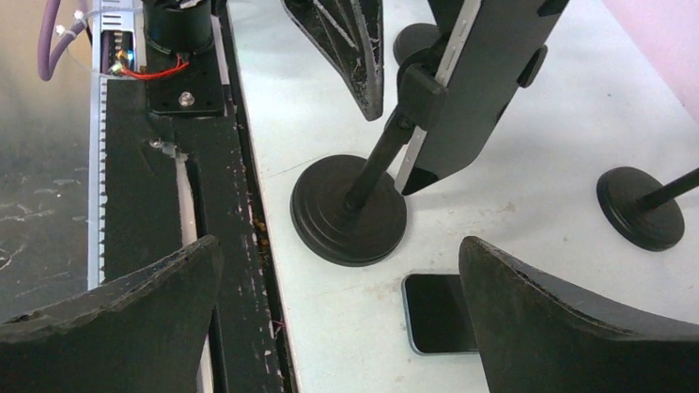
sideways move needed to align with the scratched metal sheet at pixel column 12, row 116? Measure in mm. 281 mm to the left
gripper has to go left to reach the phone? Yes or no? no
After a 300 mm push forward along its pointing axis, is the end effector still shy of the scratched metal sheet at pixel column 12, row 116? Yes or no? no
Determine the axial distance between the fingertips and the phone. Measure in mm. around 72 mm
